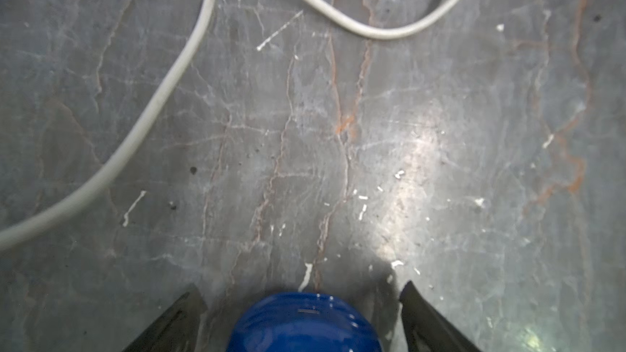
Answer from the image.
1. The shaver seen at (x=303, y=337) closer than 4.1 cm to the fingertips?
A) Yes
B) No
A)
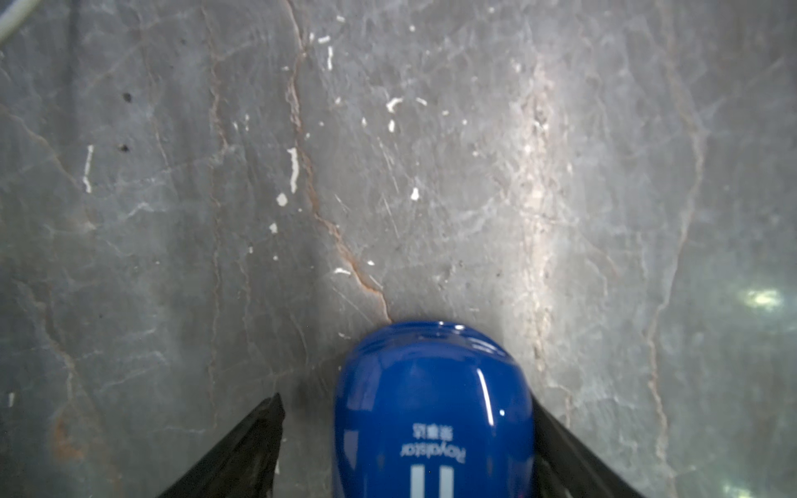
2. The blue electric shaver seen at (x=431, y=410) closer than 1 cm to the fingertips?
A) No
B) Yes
A)
